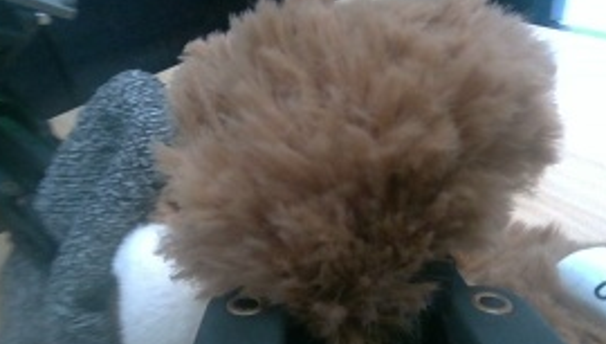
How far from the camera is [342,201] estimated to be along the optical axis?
0.075 meters

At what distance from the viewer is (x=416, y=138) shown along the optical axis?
75mm

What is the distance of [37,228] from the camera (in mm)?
178

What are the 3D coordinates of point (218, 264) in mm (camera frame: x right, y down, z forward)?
(-13, 15, 77)

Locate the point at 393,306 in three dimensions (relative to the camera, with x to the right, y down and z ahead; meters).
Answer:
(0.015, 0.022, 0.077)

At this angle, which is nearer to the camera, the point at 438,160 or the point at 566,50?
the point at 438,160

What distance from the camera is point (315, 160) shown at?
7.5 cm

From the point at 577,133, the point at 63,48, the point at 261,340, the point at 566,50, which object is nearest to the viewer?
the point at 261,340

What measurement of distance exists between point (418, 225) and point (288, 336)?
27 millimetres

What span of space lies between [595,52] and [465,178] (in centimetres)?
40.3

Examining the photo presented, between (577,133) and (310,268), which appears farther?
(577,133)

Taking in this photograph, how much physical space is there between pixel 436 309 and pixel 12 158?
0.200 m

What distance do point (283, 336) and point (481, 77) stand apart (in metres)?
0.050

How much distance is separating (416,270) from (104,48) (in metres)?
1.197

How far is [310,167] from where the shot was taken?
2.95 inches

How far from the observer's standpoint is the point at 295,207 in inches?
2.94

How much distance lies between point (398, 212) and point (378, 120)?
0.048 ft

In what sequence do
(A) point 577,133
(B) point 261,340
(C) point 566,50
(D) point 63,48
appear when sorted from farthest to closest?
(D) point 63,48 > (C) point 566,50 > (A) point 577,133 > (B) point 261,340

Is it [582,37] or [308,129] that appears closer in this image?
[308,129]

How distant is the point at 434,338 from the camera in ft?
0.259

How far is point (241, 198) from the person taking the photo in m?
0.077

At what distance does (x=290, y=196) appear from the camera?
7.6 centimetres

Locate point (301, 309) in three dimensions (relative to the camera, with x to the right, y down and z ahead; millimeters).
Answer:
(0, 22, 76)
